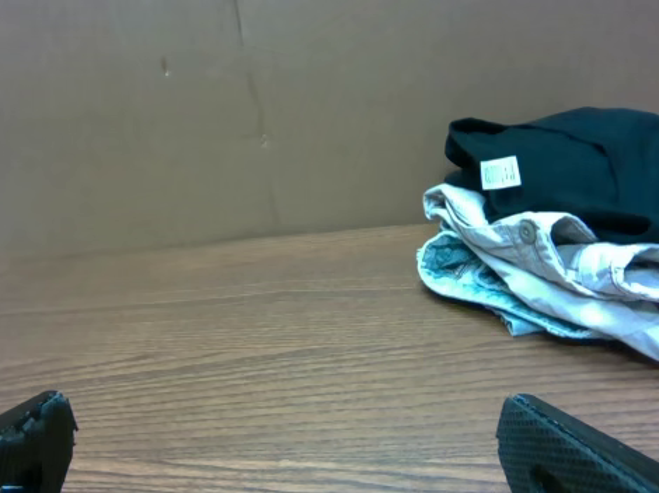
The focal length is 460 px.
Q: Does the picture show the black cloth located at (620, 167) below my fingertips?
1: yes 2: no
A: 2: no
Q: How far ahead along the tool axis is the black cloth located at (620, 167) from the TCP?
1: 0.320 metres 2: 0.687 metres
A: 1: 0.320 metres
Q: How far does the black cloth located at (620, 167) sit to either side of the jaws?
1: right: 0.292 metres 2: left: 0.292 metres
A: 1: right: 0.292 metres
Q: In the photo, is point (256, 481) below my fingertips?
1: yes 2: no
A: 1: yes
